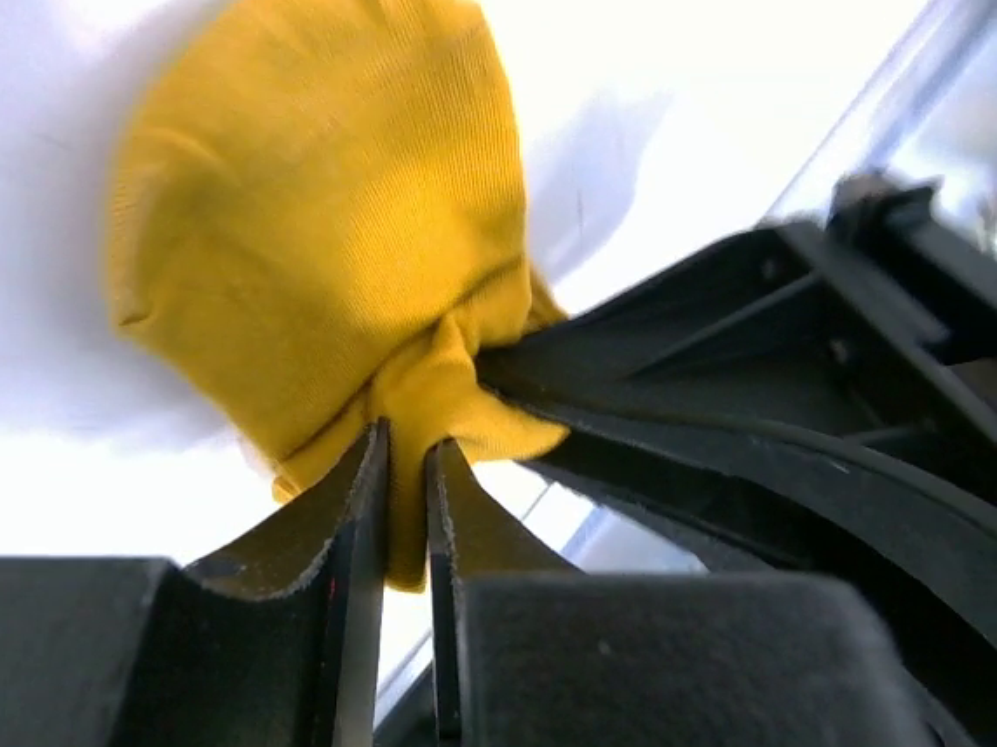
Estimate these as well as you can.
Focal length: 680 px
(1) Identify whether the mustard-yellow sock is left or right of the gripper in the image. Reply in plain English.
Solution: Left, I think.
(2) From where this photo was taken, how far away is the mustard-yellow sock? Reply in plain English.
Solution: Looks like 12.8 cm.
